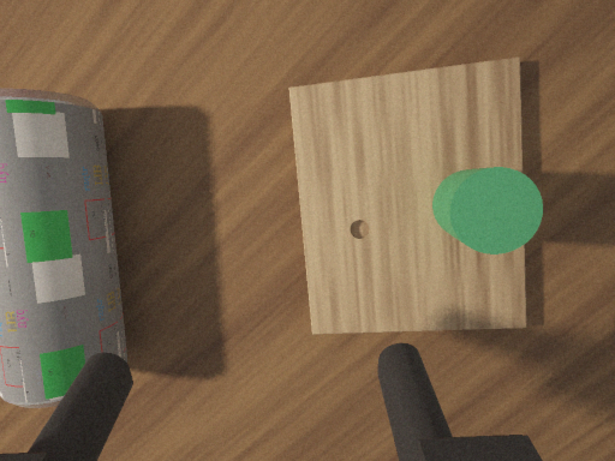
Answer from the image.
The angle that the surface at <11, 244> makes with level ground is 12 degrees.
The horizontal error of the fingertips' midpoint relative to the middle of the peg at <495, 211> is 9 cm.
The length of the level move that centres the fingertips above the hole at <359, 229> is 4 cm.
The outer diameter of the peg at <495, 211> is 3 cm.
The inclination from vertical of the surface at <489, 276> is 90 degrees.
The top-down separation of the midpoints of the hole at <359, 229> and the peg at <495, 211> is 5 cm.
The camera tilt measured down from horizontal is 79 degrees.
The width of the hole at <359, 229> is 1 cm.
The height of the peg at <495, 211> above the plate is 4 cm.
